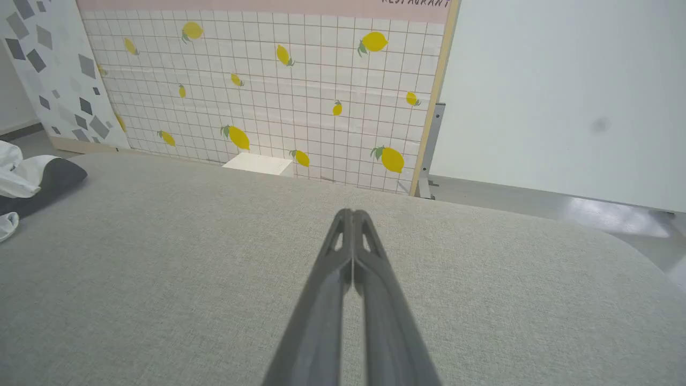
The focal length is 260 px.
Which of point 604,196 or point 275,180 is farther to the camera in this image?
point 604,196

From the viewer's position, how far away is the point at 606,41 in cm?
69.5

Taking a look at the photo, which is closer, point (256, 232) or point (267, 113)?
point (256, 232)

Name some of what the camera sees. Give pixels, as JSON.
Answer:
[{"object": "garment", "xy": [32, 180]}]

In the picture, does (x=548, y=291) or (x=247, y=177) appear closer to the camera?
(x=548, y=291)

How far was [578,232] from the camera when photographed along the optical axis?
1.202ft

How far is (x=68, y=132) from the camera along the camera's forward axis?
1142mm

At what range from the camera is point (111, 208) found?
0.349 m

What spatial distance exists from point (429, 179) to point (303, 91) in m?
0.580

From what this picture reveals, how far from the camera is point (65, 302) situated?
9.02 inches

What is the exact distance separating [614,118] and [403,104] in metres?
0.683

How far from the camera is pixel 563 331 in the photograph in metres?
0.239

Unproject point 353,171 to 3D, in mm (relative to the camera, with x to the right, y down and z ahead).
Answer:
(47, -70, 908)

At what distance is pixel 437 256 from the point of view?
0.995 ft

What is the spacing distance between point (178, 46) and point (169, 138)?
36.2 cm

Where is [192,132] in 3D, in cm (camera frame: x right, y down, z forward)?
(-55.8, -22.3, 99.3)

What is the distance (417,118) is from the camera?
763mm

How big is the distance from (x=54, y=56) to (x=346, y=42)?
1142mm
